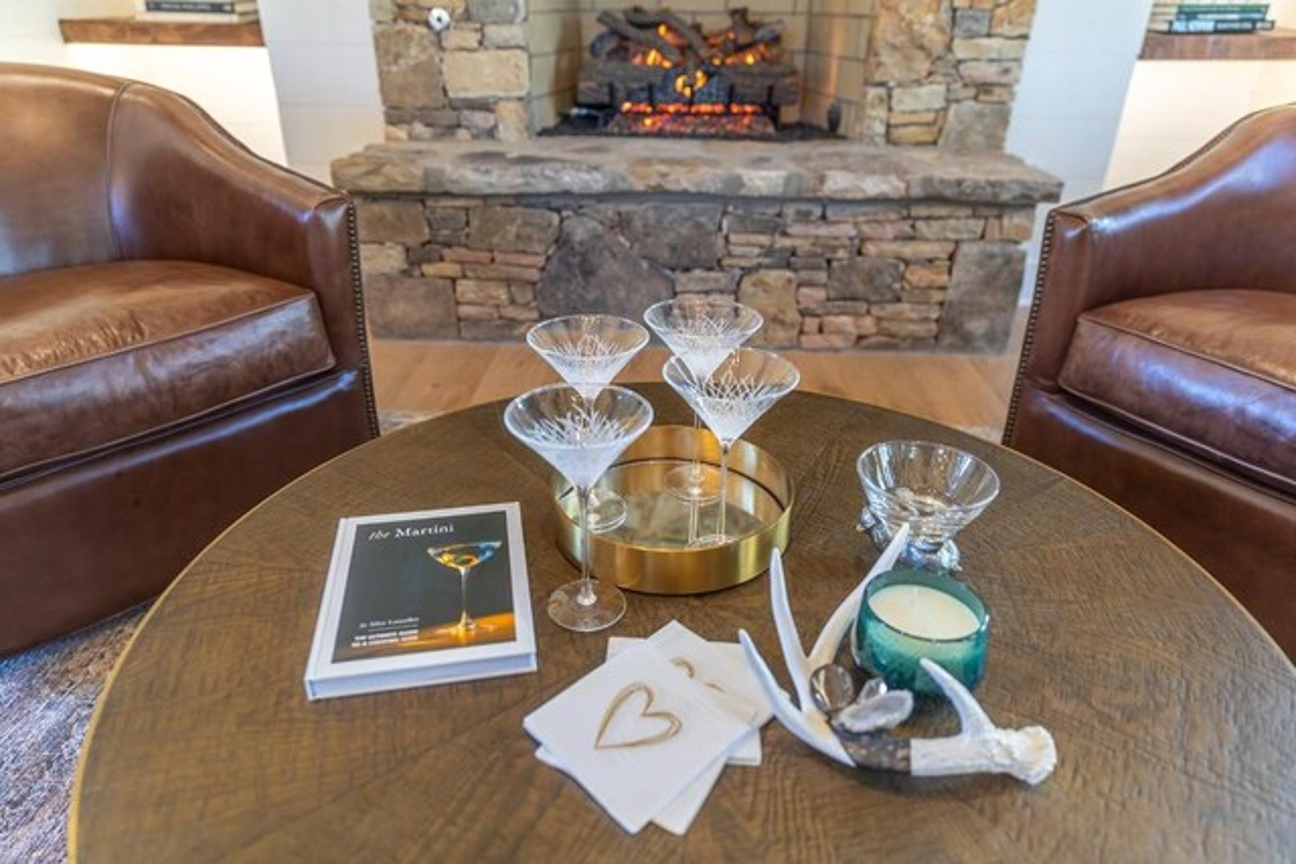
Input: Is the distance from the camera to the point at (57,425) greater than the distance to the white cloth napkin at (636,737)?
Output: yes
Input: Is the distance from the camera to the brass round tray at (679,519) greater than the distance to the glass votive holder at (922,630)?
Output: yes
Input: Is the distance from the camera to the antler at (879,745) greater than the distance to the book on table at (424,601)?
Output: no
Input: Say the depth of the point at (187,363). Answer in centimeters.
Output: Approximately 134 cm.
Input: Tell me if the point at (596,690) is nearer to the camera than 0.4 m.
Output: no
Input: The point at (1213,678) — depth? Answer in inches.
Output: Its depth is about 33 in.
